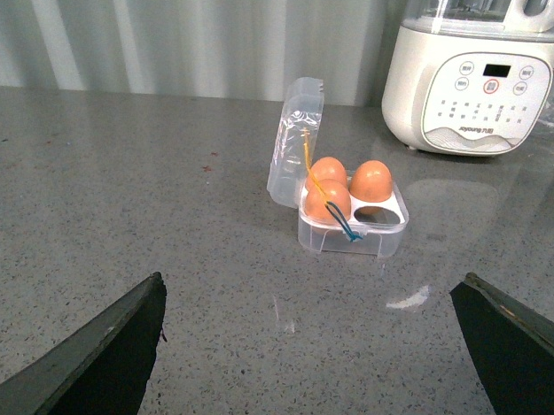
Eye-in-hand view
**Please report the distance between the lens and point (480, 260).**
About 32.5 cm.

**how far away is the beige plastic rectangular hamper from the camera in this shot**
I'd need a view that shows the beige plastic rectangular hamper, and this one doesn't.

**Any box in view?**
Yes.

**What depth does the camera see point (308, 334) at?**
About 24.4 cm.

